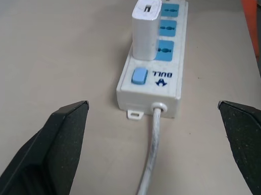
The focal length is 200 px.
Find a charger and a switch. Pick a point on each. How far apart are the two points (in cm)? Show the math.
Charger: at (147, 30), depth ≈ 16.5 cm
Switch: at (139, 75), depth ≈ 17.5 cm
Difference in the image plane ≈ 3.8 cm
Depth difference = 17.5 - 16.5 = 1.0 cm
Straight-line distance = √(difference in the image plane² + depth difference²) = √(3.8² + 1.0²) = 3.9 cm
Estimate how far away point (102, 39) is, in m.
0.258
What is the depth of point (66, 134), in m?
0.073
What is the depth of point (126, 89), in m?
0.170
